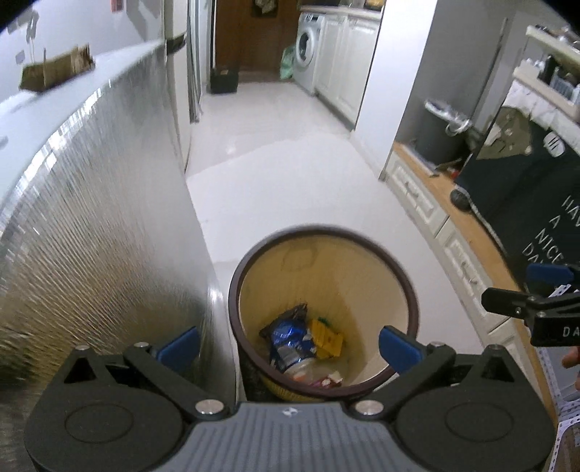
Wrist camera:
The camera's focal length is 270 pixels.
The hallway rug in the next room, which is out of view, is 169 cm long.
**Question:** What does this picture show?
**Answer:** It shows a robot gripper's view looking down into a round container holding a few small packages, in a room with white cabinets and a washing machine in the background.

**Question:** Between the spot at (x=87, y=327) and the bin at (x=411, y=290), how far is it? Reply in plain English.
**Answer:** Taking depth into account, the bin at (x=411, y=290) and the spot at (x=87, y=327) are 36.7 cm apart.

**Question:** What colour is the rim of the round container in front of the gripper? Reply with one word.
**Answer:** Brown

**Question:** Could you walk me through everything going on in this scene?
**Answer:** A gripper with dark fingers and blue parts hovers over a round, dark-rimmed container with a few packaged items at the bottom. A shiny metallic surface runs along the left, and a pale floor leads back towards white cabinets and a front-loading washing machine. On the right are a wooden-topped unit with white drawers, a dark panel with a world map, and part of another robot arm.

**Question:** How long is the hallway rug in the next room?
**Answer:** 169 cm

